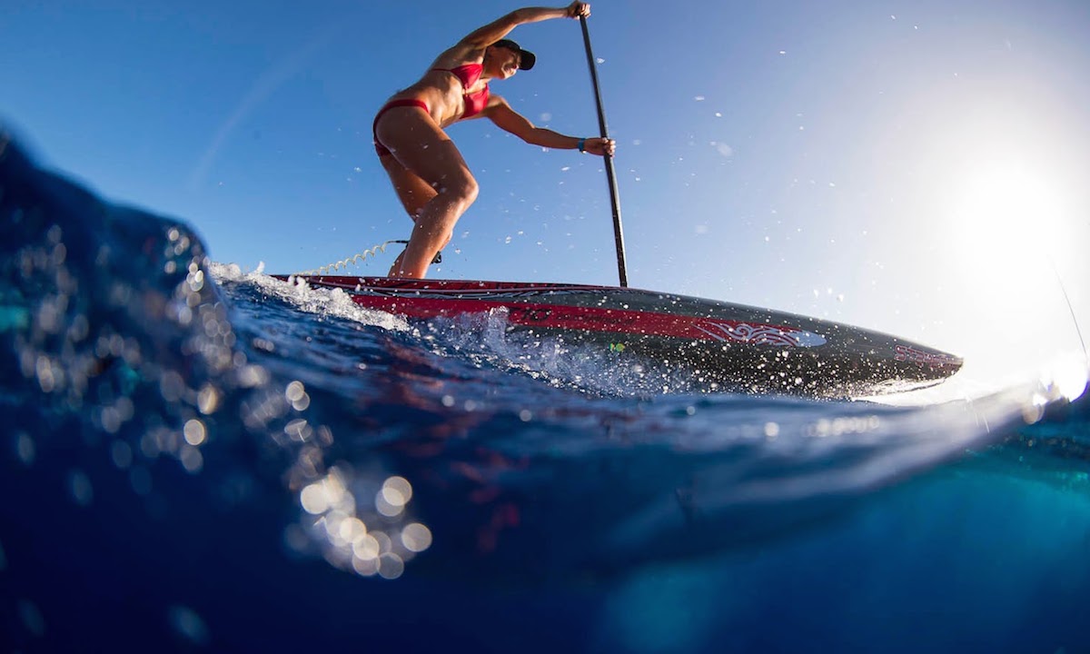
Input: Looking at this photo, what's the depth of the stand up paddleboard at <674, 334>?
Output: Somewhere near 2.16 m.
Input: Say the depth of the paddle shaft at <607, 158>.
Output: It's roughly 3.57 m from the lens.
